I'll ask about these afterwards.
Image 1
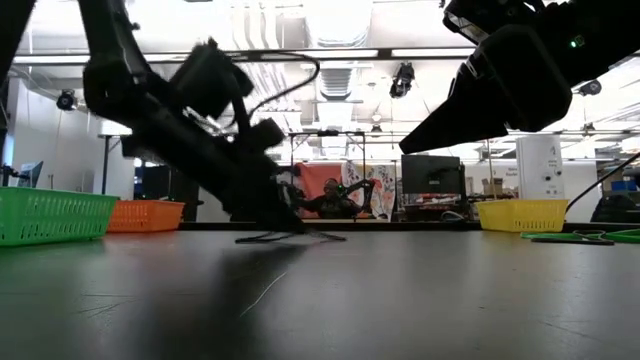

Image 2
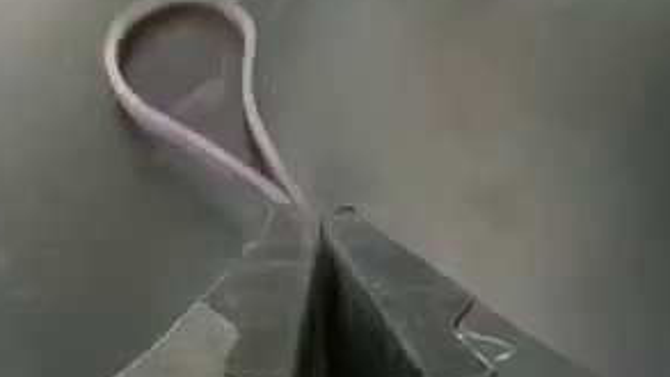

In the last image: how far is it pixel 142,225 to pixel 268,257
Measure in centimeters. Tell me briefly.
Straight line: 4.8 centimetres.
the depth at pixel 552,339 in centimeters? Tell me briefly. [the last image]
Somewhere near 12.4 centimetres.
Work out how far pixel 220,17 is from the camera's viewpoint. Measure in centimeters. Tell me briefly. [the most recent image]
15.4 centimetres, roughly.
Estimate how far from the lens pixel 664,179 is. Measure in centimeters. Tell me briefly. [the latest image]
Depth: 14.1 centimetres.
